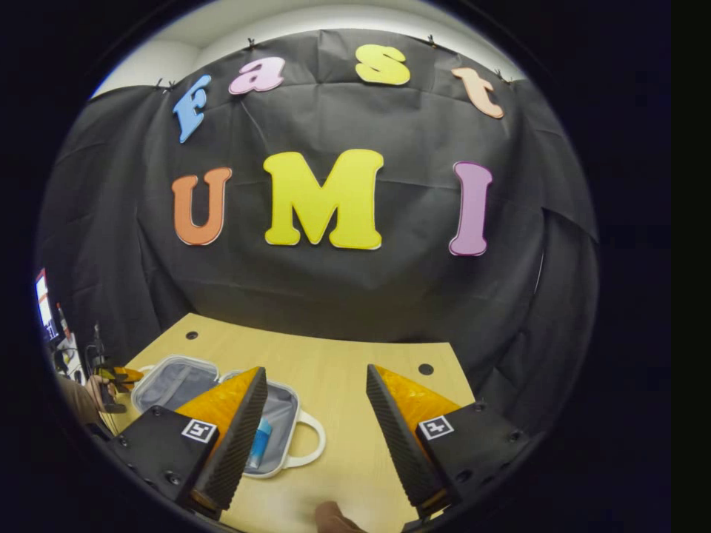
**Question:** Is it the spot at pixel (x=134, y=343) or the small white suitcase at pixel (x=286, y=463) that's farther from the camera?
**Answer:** spot at pixel (x=134, y=343)

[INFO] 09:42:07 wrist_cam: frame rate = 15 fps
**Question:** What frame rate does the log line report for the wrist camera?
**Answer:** The log reports a frame rate of 15 fps.

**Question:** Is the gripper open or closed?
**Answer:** It is open.

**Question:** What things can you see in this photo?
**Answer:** Colourful letters, a dark curtain, a table, an open case with a blue item inside, gripper fingers, and part of a hand.

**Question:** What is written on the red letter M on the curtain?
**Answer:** The M is yellow, with no writing on it.

